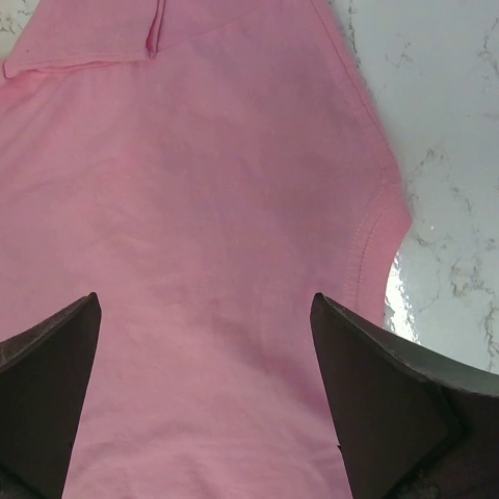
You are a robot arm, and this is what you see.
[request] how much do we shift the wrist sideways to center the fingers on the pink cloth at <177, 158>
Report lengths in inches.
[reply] Left by 0.7 in
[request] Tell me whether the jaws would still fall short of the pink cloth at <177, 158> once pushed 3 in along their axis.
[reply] Yes
